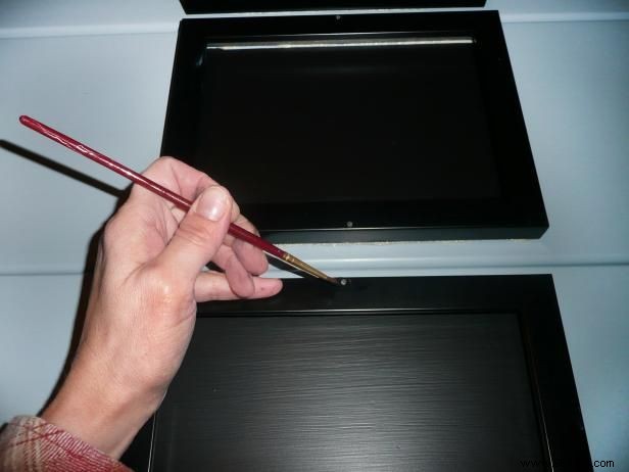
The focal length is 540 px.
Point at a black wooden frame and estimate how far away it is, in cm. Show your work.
Position in the image: (379, 214)
Endpoints: (174, 76), (538, 183)
Size in pixels = √((538 − 174)² + (183 − 76)²) = 379 px
True size ≈ 24.6 cm
Distance = focal length × true size / size in pixels = 540 × 24.6 / 379 = 35.1 cm
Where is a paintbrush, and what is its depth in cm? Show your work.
Position in the image: (173, 195)
Endpoints: (19, 119), (344, 284)
Size in pixels = √((344 − 19)² + (284 − 119)²) = 364 px
True size ≈ 19.6 cm
Distance = focal length × true size / size in pixels = 540 × 19.6 / 364 = 29.1 cm
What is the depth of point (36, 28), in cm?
44.1
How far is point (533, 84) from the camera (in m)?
0.400
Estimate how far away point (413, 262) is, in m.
0.348
